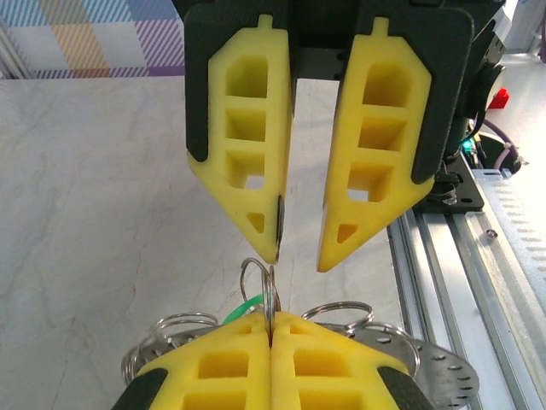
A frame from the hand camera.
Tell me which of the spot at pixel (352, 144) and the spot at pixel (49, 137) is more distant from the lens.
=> the spot at pixel (49, 137)
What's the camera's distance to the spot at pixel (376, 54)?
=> 78 mm
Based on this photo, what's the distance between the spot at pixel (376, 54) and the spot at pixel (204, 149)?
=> 48 mm
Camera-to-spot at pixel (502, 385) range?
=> 232 mm
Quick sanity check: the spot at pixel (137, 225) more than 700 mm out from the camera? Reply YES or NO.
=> NO
